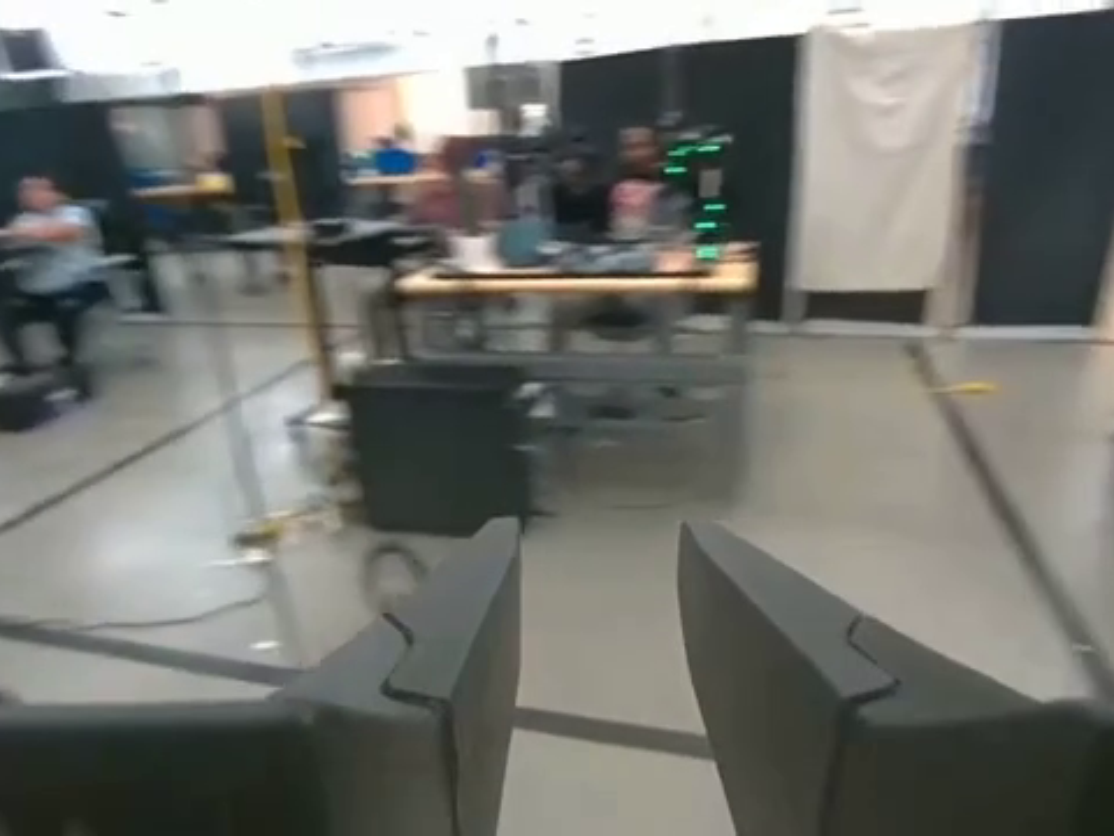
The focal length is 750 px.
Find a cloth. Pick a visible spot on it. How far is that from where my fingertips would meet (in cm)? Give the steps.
Where the fingertips would meet: at (610, 549), depth ≈ 10.9 cm
Cloth: at (885, 80), depth ≈ 293.6 cm
Ahead = object depth - fingertip depth = 293.6 - 10.9 = 282.7 cm
Right of the fingertips ≈ 135.8 cm
Down from the fingertips ≈ -136.2 cm
Total distance = √(ahead² + right² + down²) = √(282.7² + 135.8² + (-136.2)²) = 341.9 cm
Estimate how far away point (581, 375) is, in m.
2.21
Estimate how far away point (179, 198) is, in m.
3.80
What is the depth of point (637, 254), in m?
2.16
